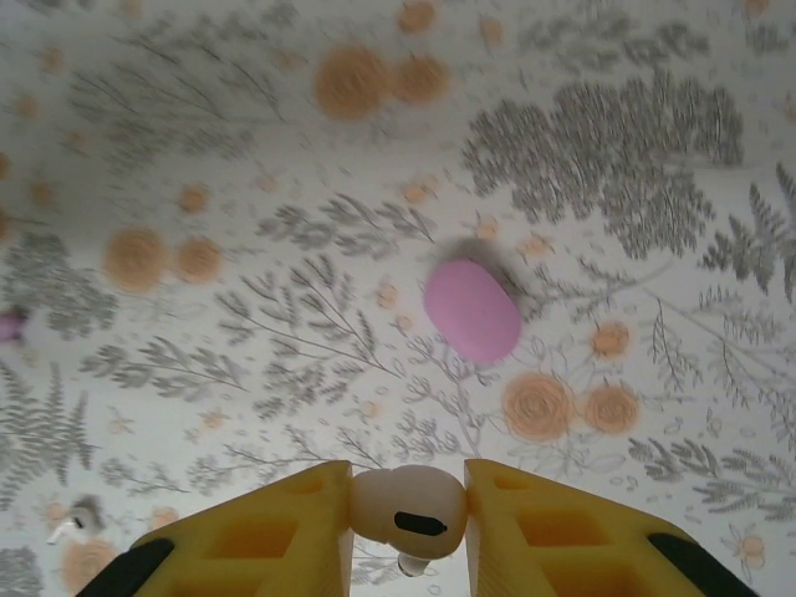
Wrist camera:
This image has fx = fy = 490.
Could you tell me the width of the pink-purple oval pebble? Spell it out.
four centimetres

Please tell me the depth of the small whitish earbud as seen from the camera. Spell it out.
thirty centimetres

Quick one: depth of the pink-purple oval pebble? Spell it out.
twenty-six centimetres

Length of the pink-purple oval pebble? Spell it out.
six centimetres

